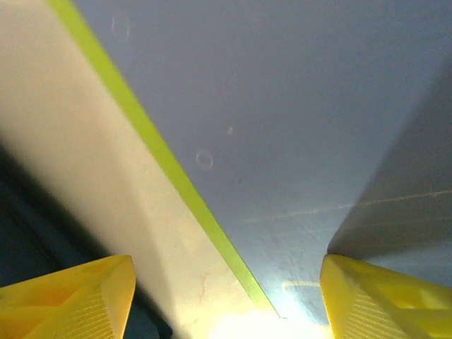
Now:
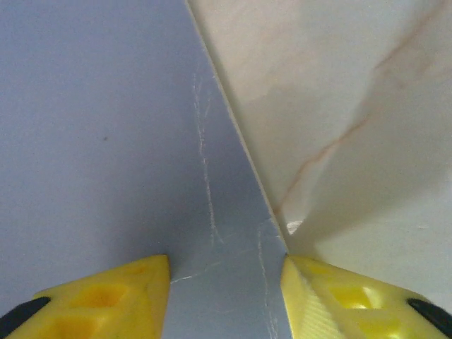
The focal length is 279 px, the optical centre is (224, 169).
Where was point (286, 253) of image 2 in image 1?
moved
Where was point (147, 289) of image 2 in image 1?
on the gripper
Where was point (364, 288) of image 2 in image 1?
on the gripper
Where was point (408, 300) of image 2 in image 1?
on the gripper
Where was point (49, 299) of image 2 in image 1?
on the gripper
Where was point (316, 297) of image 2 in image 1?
on the gripper
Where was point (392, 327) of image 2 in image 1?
on the gripper
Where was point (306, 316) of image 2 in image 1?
on the gripper
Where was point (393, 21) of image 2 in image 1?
out of view
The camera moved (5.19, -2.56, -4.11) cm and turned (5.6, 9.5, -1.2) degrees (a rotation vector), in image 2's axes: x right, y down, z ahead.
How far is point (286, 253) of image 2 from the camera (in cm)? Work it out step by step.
In image 1: it moved, so can't triangulate
Depth by eye: about 8.8 cm
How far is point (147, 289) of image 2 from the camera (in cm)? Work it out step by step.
In image 1: it moves with the camera, so can't triangulate
Depth by eye: about 6.8 cm
